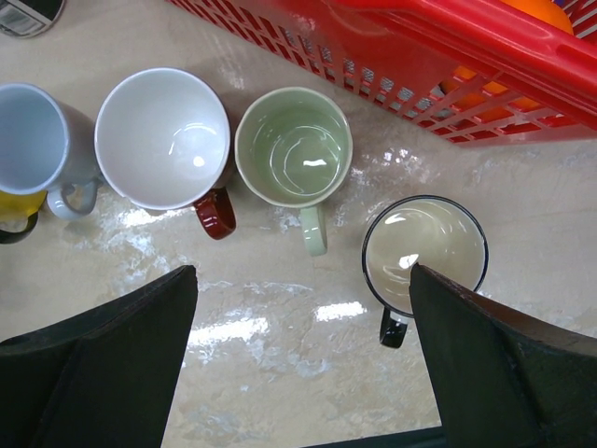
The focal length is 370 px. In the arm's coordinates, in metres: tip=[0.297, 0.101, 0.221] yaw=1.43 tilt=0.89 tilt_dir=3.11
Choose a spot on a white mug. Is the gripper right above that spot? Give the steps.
White mug: at (47, 137)
Spot straight below the gripper: (334, 249)
Offset right in the image: about -0.259 m
Offset up in the image: about 0.104 m
Image right, in the arm's axes = (cos(yaw), sin(yaw)) = (cos(1.43), sin(1.43)) = (0.140, 0.990)
Image up, in the arm's axes = (-sin(yaw), cos(yaw)) = (-0.990, 0.140)
Move = offset right * image right + offset up * image up = -0.259 * (0.140, 0.990) + 0.104 * (-0.990, 0.140) = (-0.139, -0.242) m
Target = tip + move = (0.297, 0.101) + (-0.139, -0.242) = (0.158, -0.141) m
Distance to move = sqrt((-0.139)^2 + (-0.242)^2) = 0.279 m
Lined up (within 0.02 m)? 0.279 >= 0.02, so no
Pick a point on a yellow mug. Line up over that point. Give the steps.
Yellow mug: at (15, 207)
Spot straight below the gripper: (334, 249)
Offset right in the image: about -0.304 m
Offset up in the image: about 0.041 m
Image right, in the arm's axes = (cos(yaw), sin(yaw)) = (cos(1.43), sin(1.43)) = (0.140, 0.990)
Image up, in the arm's axes = (-sin(yaw), cos(yaw)) = (-0.990, 0.140)
Move = offset right * image right + offset up * image up = -0.304 * (0.140, 0.990) + 0.041 * (-0.990, 0.140) = (-0.083, -0.295) m
Target = tip + move = (0.297, 0.101) + (-0.083, -0.295) = (0.214, -0.194) m
Distance to move = sqrt((-0.083)^2 + (-0.295)^2) = 0.306 m
Lined up to begin with (within 0.02 m)? 0.306 >= 0.02, so no
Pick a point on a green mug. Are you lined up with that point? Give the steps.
Green mug: at (293, 142)
Spot straight below the gripper: (334, 249)
Offset right in the image: about -0.039 m
Offset up in the image: about 0.102 m
Image right, in the arm's axes = (cos(yaw), sin(yaw)) = (cos(1.43), sin(1.43)) = (0.140, 0.990)
Image up, in the arm's axes = (-sin(yaw), cos(yaw)) = (-0.990, 0.140)
Move = offset right * image right + offset up * image up = -0.039 * (0.140, 0.990) + 0.102 * (-0.990, 0.140) = (-0.106, -0.024) m
Target = tip + move = (0.297, 0.101) + (-0.106, -0.024) = (0.191, 0.077) m
Distance to move = sqrt((-0.106)^2 + (-0.024)^2) = 0.109 m
Lined up (within 0.02 m)? 0.109 >= 0.02, so no
